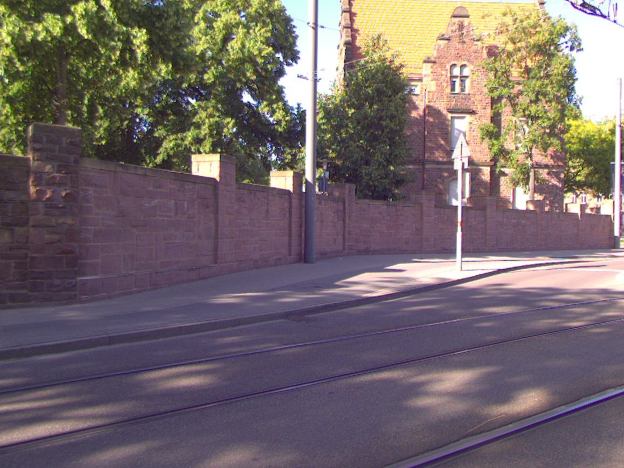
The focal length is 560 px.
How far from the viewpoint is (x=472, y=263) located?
721 inches

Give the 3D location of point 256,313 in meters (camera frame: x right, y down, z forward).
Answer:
(-0.86, 1.19, 8.80)

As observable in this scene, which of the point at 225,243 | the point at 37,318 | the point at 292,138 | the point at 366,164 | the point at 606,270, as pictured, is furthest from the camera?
the point at 292,138

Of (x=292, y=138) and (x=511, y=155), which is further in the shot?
(x=511, y=155)

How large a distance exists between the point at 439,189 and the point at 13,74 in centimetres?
3195

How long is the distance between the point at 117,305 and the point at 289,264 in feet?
22.6

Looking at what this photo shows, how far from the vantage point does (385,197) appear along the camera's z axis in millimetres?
26382

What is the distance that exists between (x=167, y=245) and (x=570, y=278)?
34.3 ft

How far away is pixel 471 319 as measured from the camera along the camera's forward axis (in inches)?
351

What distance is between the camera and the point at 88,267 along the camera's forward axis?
9.39m

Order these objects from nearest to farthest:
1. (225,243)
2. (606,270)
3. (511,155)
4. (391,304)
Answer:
(391,304) → (225,243) → (606,270) → (511,155)

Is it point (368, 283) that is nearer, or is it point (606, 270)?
point (368, 283)

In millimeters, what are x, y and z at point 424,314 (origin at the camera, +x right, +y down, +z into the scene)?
(1859, 1274, 9199)

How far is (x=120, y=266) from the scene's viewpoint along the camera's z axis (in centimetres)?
1008

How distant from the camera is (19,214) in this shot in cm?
872

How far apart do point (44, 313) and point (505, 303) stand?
793 cm

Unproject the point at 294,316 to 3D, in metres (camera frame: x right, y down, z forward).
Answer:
(-0.28, 1.27, 9.04)

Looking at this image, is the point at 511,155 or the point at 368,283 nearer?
the point at 368,283

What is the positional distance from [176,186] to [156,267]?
1.74 m

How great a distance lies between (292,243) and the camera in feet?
55.3

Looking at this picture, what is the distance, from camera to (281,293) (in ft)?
34.2

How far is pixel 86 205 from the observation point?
9.31 m

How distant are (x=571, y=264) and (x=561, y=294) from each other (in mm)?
8742
